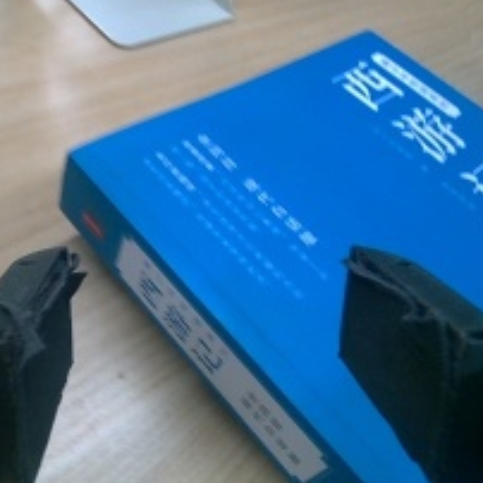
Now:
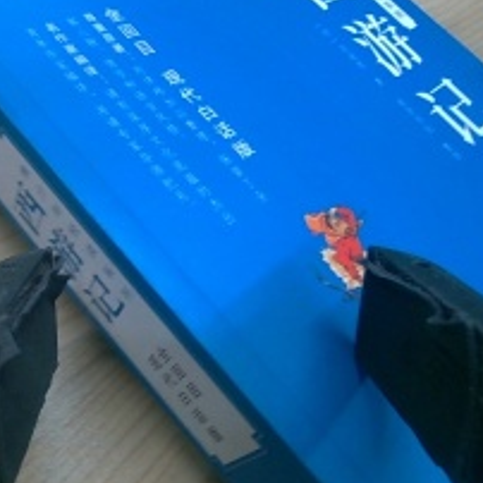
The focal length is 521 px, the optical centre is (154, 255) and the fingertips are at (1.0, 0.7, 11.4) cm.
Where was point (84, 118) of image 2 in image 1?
[187, 223]
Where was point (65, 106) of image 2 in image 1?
[173, 215]
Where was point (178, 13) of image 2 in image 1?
[253, 131]
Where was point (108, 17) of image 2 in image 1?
[201, 143]
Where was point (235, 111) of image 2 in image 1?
[300, 206]
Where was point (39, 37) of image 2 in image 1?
[152, 164]
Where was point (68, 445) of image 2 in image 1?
[181, 469]
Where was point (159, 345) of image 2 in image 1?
[248, 389]
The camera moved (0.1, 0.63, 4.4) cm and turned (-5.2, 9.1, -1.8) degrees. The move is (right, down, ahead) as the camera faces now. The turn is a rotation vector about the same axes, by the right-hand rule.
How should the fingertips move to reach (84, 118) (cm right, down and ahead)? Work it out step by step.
Match in image 1: (187, 223)
Lens distortion: small
Corrected for the turn = (187, 223) rotated by (5.2, -9.1, 1.8) degrees = (106, 175)
Disparity in y = 175 - 118 = 57 px
Pixels from centre = 175 - 255 = -80 px
Depth = (focal length * move down - pixels from centre * move ahead) / disparity = (521 * 0.63 - (-80) * 4.4) / 57 = (328.23 - (-352)) / 57 = 680.23 / 57 = 11.9 cm
Right of the camera = (x - centre x) * depth / focal length = (84 - 154) * 11.9 / 521 = -1.6 cm
Down from the camera = (y - centre y) * depth / focal length = (118 - 255) * 11.9 / 521 = -3.1 cm
From the fingertips = (right, down, depth) - fingertips = (-1.6, -3.1, 11.9) - (1.0, 0.7, 11.4) = (-2.6, -3.8, 0.5) cm
Between the fingers? no
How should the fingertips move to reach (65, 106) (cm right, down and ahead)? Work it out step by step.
Match in image 1: (173, 215)
Lens distortion: small
Corrected for the turn = (173, 215) rotated by (5.2, -9.1, 1.8) degrees = (92, 166)
Disparity in y = 166 - 106 = 60 px
Pixels from centre = 166 - 255 = -89 px
Depth = (focal length * move down - pixels from centre * move ahead) / disparity = (521 * 0.63 - (-89) * 4.4) / 60 = (328.23 - (-391.6)) / 60 = 719.83 / 60 = 12.0 cm
Right of the camera = (x - centre x) * depth / focal length = (65 - 154) * 12.0 / 521 = -2.0 cm
Down from the camera = (y - centre y) * depth / focal length = (106 - 255) * 12.0 / 521 = -3.4 cm
From the fingertips = (right, down, depth) - fingertips = (-2.0, -3.4, 12.0) - (1.0, 0.7, 11.4) = (-3.0, -4.1, 0.6) cm
Between the fingers? no
